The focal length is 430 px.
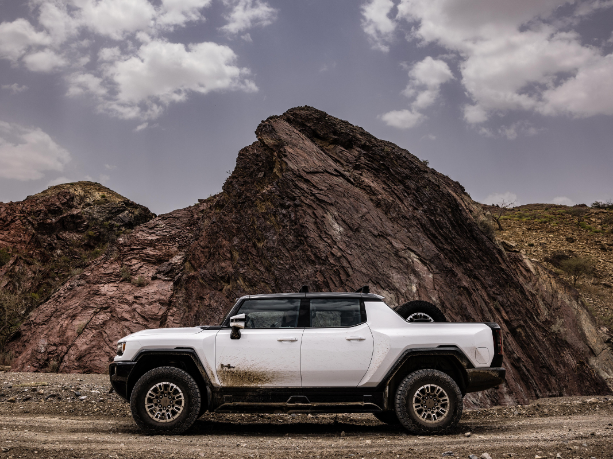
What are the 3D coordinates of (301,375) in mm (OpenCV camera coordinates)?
(-67, 1960, 5712)

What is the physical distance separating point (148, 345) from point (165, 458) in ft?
6.02

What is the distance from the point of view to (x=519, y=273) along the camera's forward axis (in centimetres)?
1282

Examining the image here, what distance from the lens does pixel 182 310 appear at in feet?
40.1

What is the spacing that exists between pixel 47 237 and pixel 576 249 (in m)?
36.8

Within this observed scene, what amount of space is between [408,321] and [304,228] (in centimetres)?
566

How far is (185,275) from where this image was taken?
42.4 ft

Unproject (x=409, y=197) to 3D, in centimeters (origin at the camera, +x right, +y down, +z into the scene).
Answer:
(308, -96, 1266)

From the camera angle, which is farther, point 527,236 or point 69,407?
point 527,236

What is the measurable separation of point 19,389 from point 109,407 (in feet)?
8.42

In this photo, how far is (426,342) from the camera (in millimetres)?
5815

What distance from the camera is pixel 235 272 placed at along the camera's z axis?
38.9ft

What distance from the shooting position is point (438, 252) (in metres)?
11.0

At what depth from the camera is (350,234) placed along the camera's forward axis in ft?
36.5

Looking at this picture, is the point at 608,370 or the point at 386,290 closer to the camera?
the point at 386,290

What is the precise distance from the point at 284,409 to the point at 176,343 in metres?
1.75

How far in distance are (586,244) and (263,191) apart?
2884 centimetres

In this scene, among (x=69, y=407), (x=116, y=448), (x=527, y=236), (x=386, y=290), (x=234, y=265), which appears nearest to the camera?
(x=116, y=448)

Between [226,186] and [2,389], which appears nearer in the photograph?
[2,389]

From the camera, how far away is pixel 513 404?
8.54 metres

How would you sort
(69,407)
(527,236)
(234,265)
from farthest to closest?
(527,236), (234,265), (69,407)

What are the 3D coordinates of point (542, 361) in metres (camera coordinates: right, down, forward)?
(5.76, 3.24, 10.24)

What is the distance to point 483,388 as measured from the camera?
589 cm
